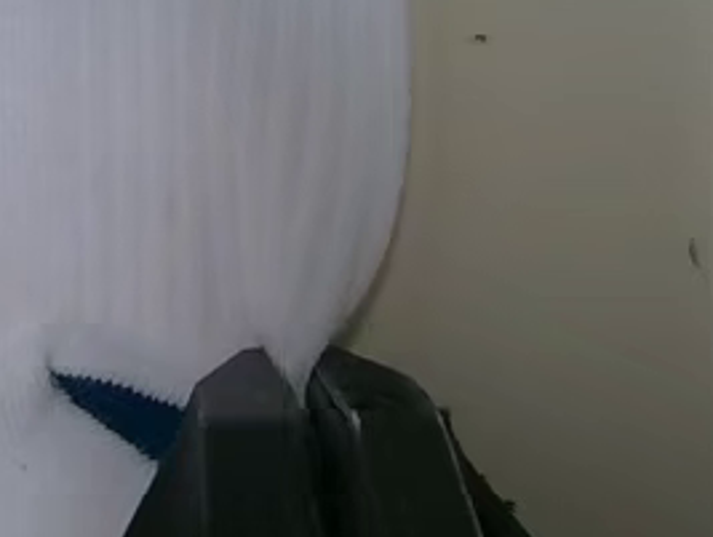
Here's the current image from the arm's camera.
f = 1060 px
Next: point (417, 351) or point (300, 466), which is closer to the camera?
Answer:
Point (300, 466)
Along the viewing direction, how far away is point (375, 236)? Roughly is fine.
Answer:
About 0.10 m
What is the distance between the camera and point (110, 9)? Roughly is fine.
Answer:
About 0.10 m
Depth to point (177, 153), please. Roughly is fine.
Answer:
About 0.10 m
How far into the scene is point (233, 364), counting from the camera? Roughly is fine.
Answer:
About 0.09 m
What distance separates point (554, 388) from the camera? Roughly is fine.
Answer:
About 0.10 m
